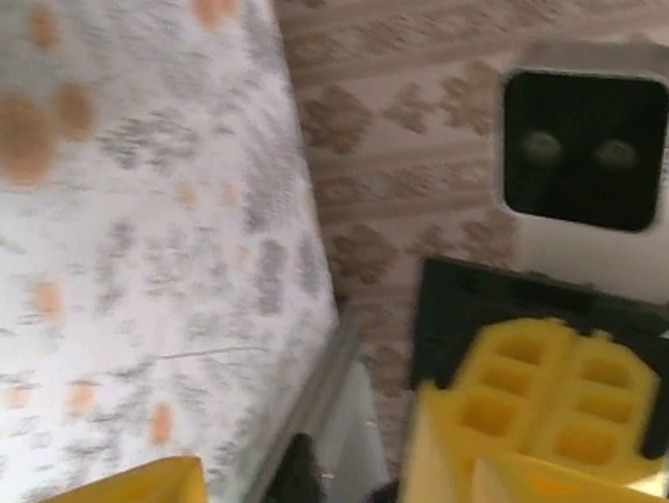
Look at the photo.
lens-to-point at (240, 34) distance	506 millimetres
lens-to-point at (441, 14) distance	599 millimetres
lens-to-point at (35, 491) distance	267 millimetres
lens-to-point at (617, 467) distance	127 millimetres
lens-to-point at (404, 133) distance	648 millimetres
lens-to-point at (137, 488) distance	81 millimetres
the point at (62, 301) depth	291 millimetres
